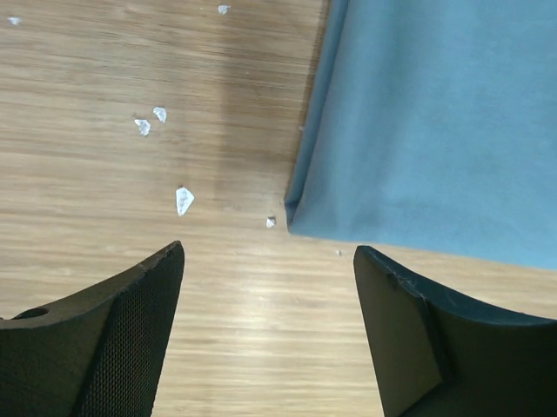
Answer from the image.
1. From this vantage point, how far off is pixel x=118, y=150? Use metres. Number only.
0.161
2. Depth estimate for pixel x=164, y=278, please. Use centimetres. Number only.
12.3
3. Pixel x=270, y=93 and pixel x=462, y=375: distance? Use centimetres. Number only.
12.6
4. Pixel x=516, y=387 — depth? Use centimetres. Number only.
5.7
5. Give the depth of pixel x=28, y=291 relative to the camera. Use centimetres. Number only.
20.1
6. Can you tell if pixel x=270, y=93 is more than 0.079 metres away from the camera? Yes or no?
yes
